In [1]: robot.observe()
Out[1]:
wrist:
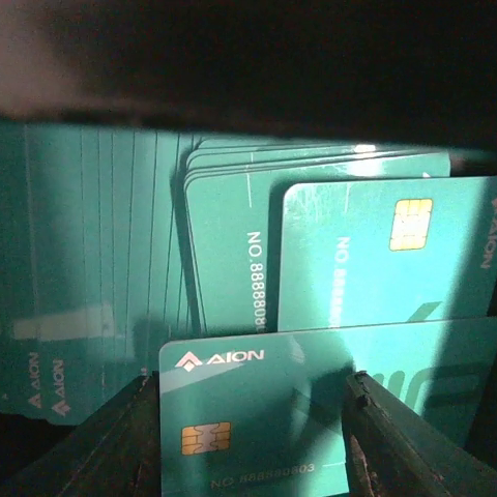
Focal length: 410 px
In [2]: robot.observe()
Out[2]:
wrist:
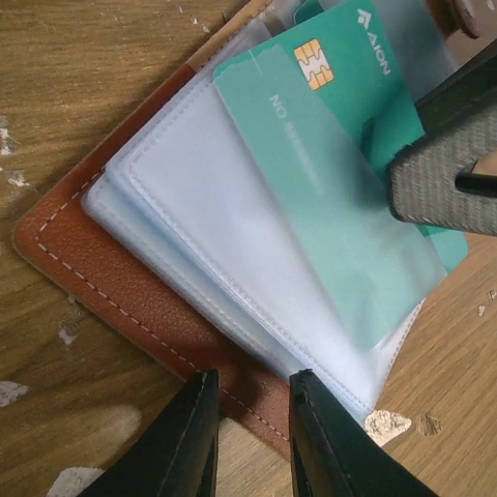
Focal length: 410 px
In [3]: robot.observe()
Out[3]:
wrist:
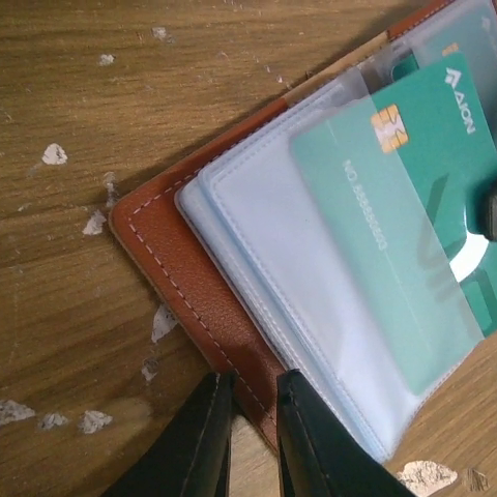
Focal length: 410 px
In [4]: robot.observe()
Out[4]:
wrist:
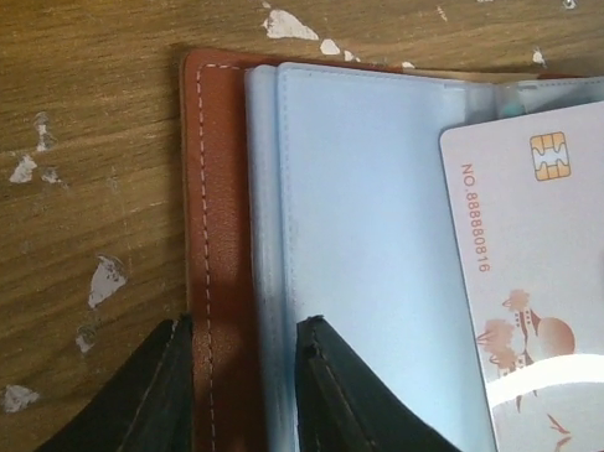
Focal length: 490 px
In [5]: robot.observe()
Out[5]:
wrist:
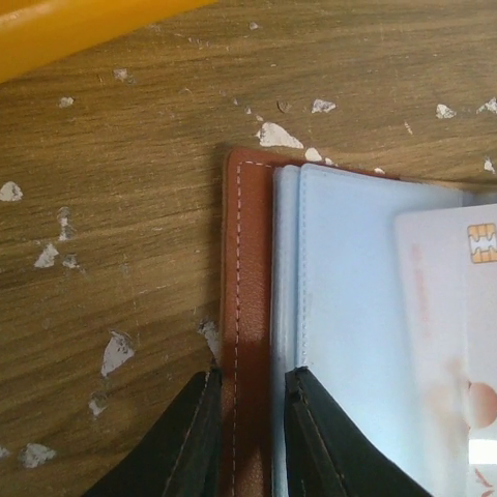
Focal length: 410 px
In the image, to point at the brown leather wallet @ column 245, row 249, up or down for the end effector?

up

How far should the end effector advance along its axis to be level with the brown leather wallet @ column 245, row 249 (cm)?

2.3 cm

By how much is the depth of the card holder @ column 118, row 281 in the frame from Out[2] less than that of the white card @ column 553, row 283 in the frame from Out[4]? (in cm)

3.1 cm

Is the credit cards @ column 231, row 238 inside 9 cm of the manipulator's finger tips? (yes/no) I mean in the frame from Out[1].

yes

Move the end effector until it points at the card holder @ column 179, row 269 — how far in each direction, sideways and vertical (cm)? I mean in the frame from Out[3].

left by 1.7 cm, up by 2.9 cm

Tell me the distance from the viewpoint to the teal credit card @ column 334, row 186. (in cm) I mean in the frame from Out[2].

10.7 cm

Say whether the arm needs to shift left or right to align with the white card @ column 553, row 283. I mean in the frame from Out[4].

right

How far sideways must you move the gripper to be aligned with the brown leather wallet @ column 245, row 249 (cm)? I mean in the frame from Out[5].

left by 0.2 cm

